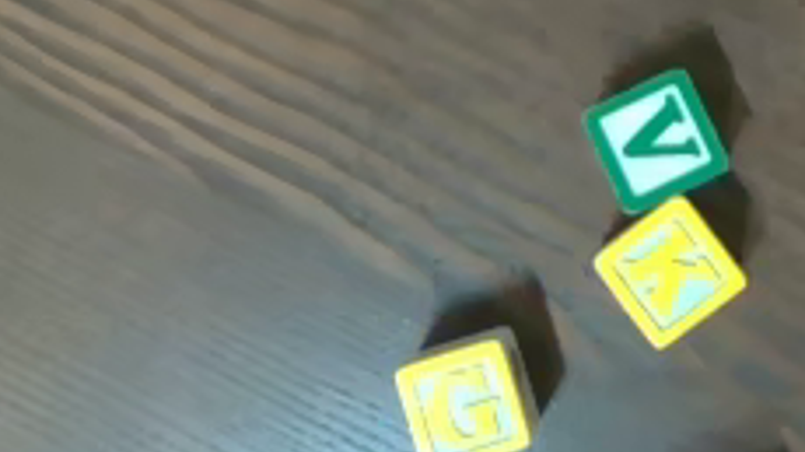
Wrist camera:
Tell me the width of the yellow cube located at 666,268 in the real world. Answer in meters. 0.029 m
